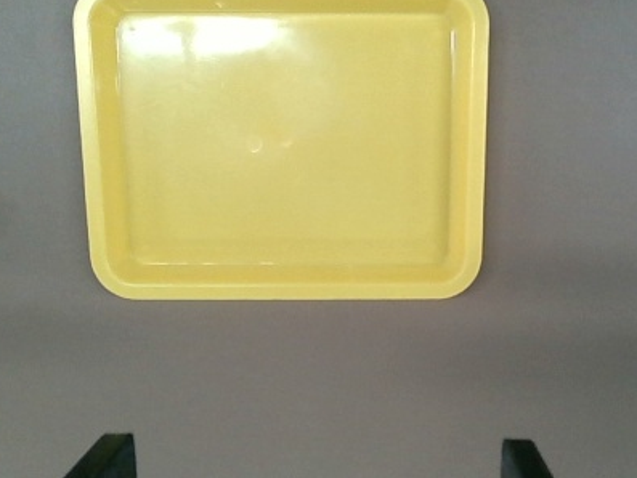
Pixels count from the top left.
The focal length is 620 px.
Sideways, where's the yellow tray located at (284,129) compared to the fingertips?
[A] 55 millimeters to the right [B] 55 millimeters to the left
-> B
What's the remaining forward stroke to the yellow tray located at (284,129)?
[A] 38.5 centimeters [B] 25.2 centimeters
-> A
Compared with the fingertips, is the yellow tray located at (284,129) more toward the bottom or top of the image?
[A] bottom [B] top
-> B
